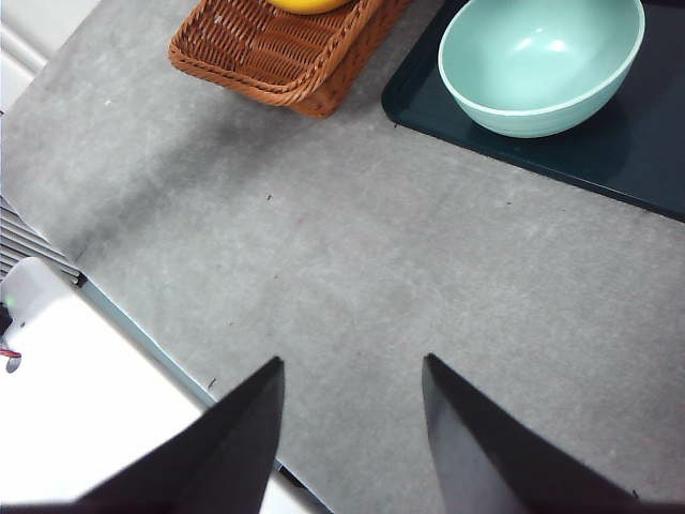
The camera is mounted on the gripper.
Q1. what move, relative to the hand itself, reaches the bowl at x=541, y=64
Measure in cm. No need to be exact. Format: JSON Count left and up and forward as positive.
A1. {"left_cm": -14, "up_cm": 7, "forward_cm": 28}

